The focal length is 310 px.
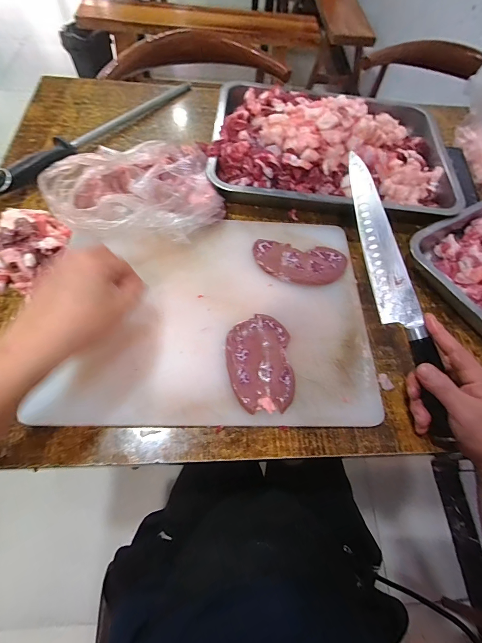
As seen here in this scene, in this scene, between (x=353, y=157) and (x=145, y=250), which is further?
(x=145, y=250)

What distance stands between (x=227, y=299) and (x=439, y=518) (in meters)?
1.075

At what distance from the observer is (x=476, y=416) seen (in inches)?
11.36

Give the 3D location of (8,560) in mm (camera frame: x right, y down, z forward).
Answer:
(-664, 683, 873)

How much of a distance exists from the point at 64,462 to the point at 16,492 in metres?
0.893

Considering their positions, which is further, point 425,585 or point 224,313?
point 425,585

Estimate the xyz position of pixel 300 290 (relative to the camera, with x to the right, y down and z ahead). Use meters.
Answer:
(0.079, -0.041, 0.409)

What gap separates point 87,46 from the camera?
5.532 feet

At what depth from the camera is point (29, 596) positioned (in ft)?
2.701

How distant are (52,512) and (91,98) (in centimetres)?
108.7

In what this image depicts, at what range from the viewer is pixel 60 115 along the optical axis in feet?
1.800

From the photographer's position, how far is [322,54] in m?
1.807

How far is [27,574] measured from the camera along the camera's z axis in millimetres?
851

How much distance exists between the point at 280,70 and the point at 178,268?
0.690 m

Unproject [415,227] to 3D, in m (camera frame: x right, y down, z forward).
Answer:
(0.285, -0.153, 0.506)

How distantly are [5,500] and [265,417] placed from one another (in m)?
1.042

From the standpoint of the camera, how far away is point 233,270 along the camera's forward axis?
41.6 centimetres

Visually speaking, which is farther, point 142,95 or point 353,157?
point 142,95

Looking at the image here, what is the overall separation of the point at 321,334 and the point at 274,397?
0.335 feet

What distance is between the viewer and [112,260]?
283mm

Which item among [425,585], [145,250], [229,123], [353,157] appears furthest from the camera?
[425,585]

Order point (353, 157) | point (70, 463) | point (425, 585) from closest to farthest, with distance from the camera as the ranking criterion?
point (70, 463), point (353, 157), point (425, 585)

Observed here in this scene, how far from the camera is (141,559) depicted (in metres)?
0.442
